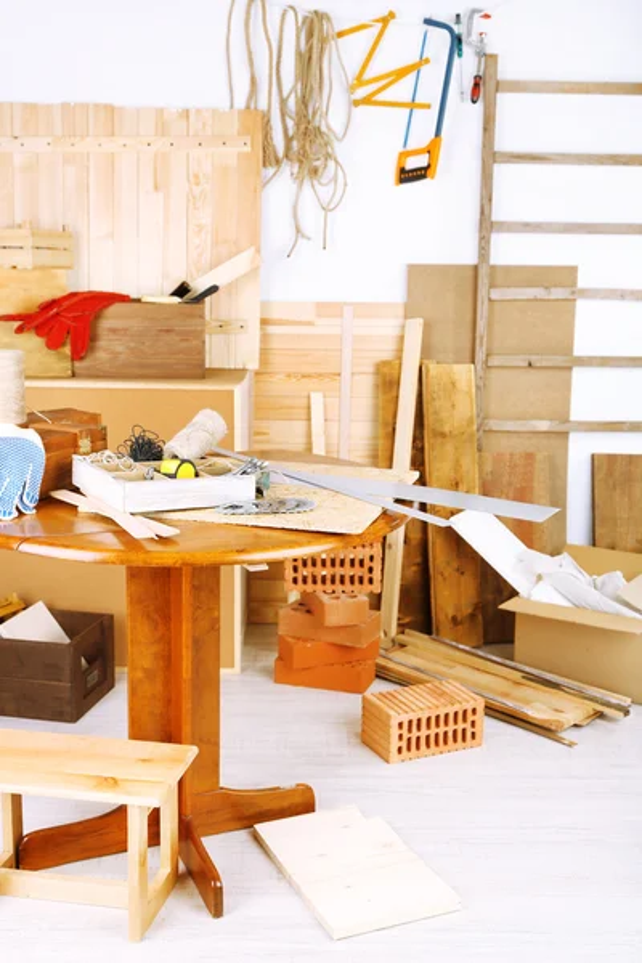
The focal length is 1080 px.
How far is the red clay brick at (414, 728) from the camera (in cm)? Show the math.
Edge pixels: (360, 731), (484, 711)
Real size across the view ≈ 40.2 cm
Size in the image = sqrt((484 - 360)^2 + (731 - 711)^2) = 126 px
Distance from the camera = focal length * real size / size in the image = 1080 * 40.2 / 126 = 344.6 cm
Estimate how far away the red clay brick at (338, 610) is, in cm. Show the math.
Edge pixels: (299, 603), (370, 610)
Real size across the view ≈ 25.8 cm
Size in the image = sqrt((370 - 299)^2 + (610 - 603)^2) = 71 px
Distance from the camera = focal length * real size / size in the image = 1080 * 25.8 / 71 = 392.5 cm
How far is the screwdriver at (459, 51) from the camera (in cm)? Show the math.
Edge pixels: (457, 12), (462, 100)
Real size across the view ≈ 35.0 cm
Size in the image = sqrt((462 - 457)^2 + (100 - 12)^2) = 88 px
Distance from the camera = focal length * real size / size in the image = 1080 * 35.0 / 88 = 429.5 cm
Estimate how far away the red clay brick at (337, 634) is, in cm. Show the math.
Edge pixels: (278, 621), (380, 629)
Real size across the view ≈ 37.6 cm
Size in the image = sqrt((380 - 278)^2 + (629 - 621)^2) = 102 px
Distance from the camera = focal length * real size / size in the image = 1080 * 37.6 / 102 = 398.1 cm
